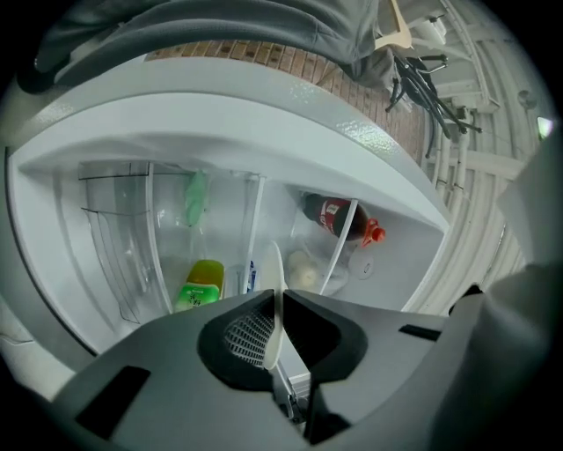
1. From where the camera stands, is the point at (321, 216) or the cola bottle at pixel (339, 218) closer?
The cola bottle at pixel (339, 218)
2. Please determine how far apart the cola bottle at pixel (339, 218) and the point at (365, 267) are.
244 millimetres
3. Has the point at (162, 242) got more than 900 millimetres of space between it and the camera?
No
4. depth of the point at (233, 291)
425 millimetres
